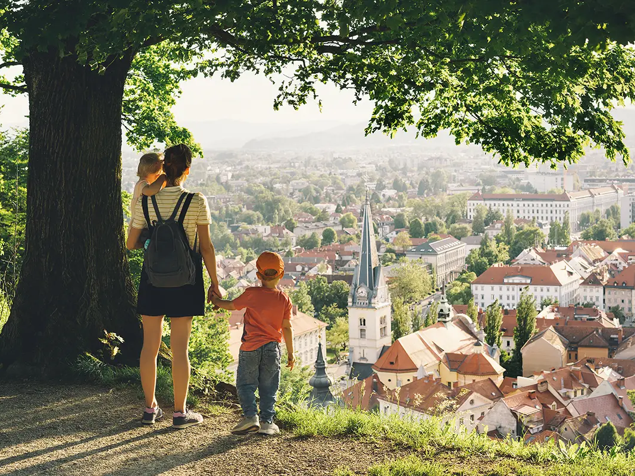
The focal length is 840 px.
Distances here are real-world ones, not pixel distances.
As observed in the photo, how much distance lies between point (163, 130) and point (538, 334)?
1312 inches

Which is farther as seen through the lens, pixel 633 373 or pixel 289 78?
pixel 633 373

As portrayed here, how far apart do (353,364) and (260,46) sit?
4322 centimetres

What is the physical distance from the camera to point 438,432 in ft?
12.2

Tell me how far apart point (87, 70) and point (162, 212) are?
1.56 metres

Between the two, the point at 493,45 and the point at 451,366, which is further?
the point at 451,366

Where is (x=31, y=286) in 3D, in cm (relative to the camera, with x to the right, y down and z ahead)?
(-163, 28, 476)

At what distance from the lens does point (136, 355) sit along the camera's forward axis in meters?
4.76

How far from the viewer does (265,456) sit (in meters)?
3.44

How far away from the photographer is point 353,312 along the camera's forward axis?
48857 mm

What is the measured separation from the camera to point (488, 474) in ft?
10.8

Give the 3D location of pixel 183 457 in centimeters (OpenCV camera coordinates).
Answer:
(-55, 90, 340)

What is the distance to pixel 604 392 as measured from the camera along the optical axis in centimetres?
3298

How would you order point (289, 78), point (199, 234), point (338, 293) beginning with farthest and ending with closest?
point (338, 293)
point (289, 78)
point (199, 234)

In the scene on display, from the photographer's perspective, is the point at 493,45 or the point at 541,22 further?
the point at 493,45

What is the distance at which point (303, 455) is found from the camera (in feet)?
11.4

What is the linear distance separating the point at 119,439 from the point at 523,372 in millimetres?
36790

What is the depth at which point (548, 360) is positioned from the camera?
1552 inches

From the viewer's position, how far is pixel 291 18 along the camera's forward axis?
4456 mm

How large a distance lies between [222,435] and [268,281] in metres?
0.72

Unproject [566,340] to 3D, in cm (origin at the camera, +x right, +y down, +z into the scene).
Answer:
(1312, 542, 4421)

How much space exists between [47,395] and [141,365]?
0.79 metres

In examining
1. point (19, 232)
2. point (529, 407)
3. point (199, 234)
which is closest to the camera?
point (199, 234)
